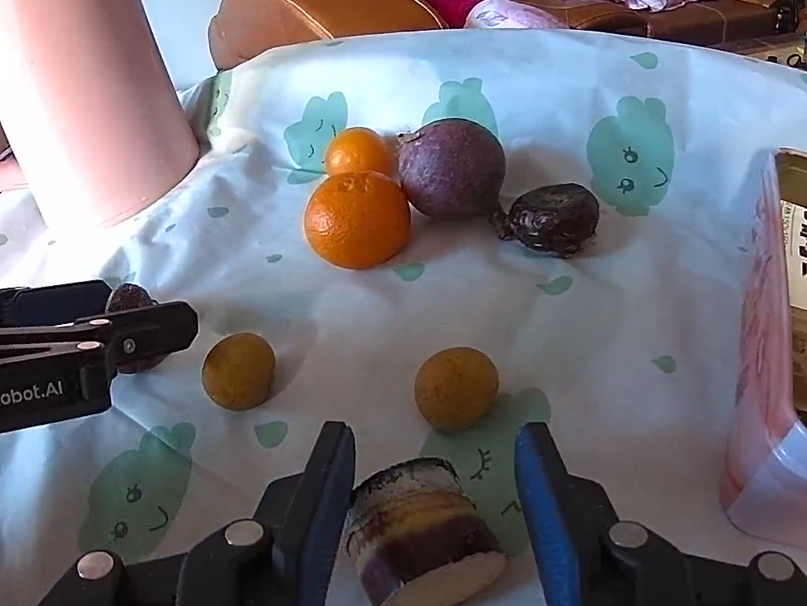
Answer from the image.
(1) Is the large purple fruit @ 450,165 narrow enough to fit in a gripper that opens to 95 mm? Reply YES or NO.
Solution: YES
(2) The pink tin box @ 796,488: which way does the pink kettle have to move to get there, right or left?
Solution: Right
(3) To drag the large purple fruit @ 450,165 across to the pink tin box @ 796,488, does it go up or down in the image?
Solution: Down
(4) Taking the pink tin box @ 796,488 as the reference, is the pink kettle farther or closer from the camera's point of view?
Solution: Farther
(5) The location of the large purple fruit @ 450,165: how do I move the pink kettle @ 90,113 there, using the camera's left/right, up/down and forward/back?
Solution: 228 mm right, 66 mm down, 54 mm back
